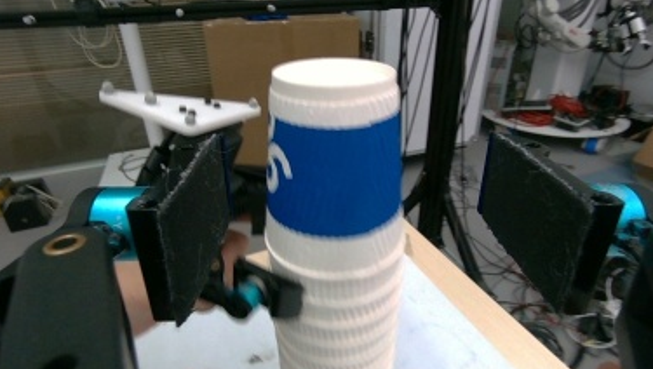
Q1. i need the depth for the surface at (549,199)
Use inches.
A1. 3.1

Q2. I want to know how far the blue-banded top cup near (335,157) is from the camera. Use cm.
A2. 17.0

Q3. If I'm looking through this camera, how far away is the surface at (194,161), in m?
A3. 0.090

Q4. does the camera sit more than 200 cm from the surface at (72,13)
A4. No.

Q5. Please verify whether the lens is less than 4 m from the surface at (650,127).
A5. Yes.

